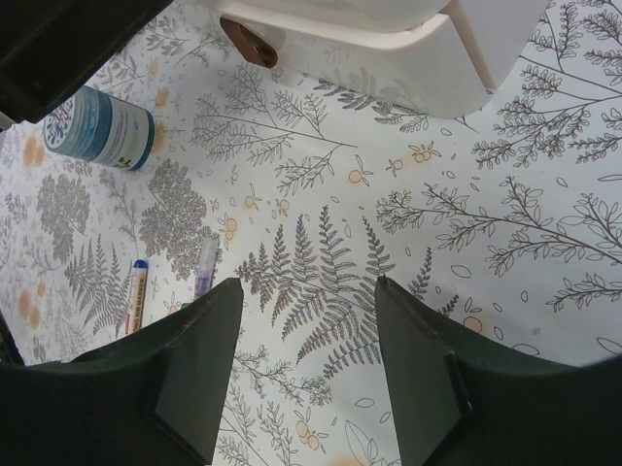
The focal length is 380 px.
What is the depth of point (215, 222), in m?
0.301
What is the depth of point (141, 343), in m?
0.084
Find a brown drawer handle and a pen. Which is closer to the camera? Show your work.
Brown drawer handle: at (251, 46), depth ≈ 22.3 cm
Pen: at (139, 271), depth ≈ 34.1 cm
Depths: 22.3 < 34.1
Closer: brown drawer handle
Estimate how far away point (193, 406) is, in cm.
9.0
